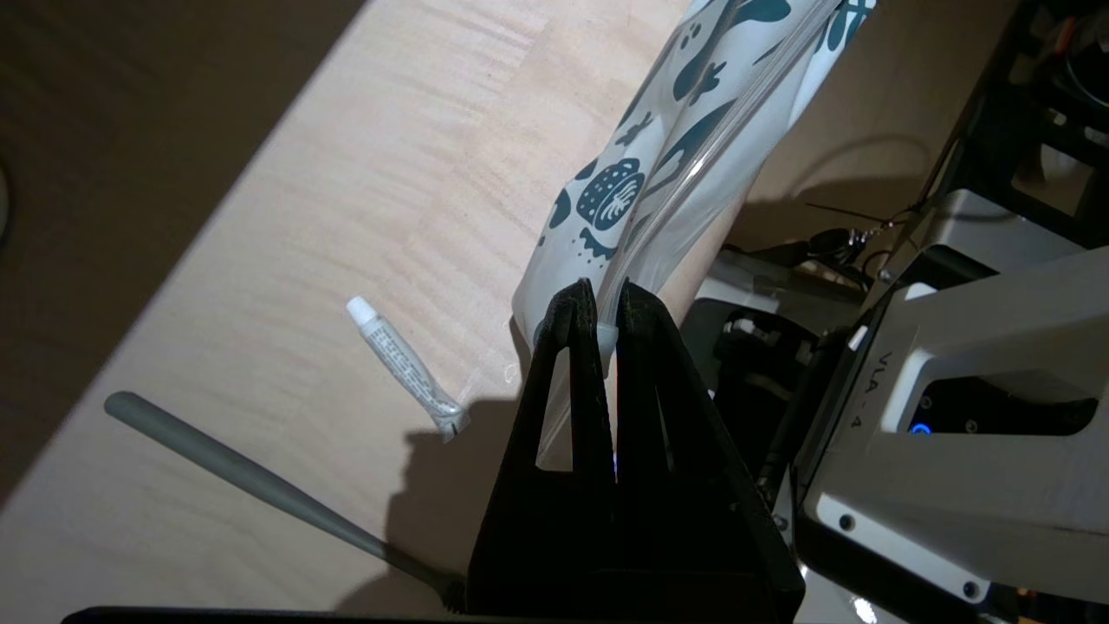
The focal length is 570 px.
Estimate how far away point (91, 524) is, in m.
0.226
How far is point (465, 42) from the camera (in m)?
0.272
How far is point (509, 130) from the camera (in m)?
0.267
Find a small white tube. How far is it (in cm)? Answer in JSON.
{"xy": [403, 367], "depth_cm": 23.6}
